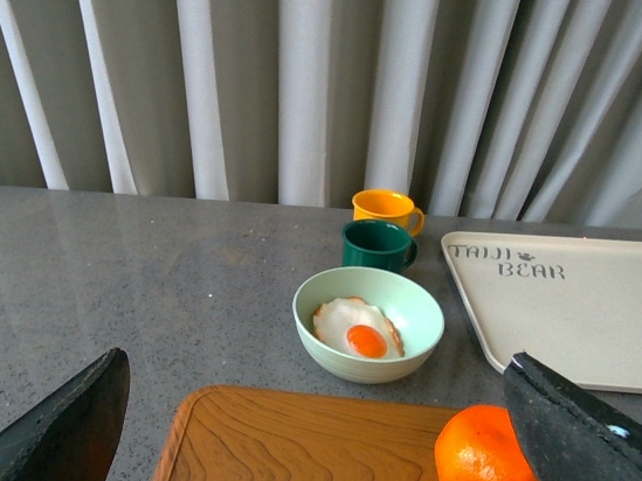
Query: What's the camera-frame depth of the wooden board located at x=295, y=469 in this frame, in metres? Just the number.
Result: 0.316
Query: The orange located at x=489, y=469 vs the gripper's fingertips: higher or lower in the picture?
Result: lower
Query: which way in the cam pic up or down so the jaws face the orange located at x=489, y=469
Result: down
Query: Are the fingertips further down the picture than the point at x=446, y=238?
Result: yes
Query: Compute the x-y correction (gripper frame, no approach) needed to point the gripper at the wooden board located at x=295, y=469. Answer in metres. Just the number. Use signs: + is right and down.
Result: [0.008, 0.208]
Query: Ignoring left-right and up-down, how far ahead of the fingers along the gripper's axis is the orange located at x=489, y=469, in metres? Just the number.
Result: 0.093
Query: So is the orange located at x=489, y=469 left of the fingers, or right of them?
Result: right
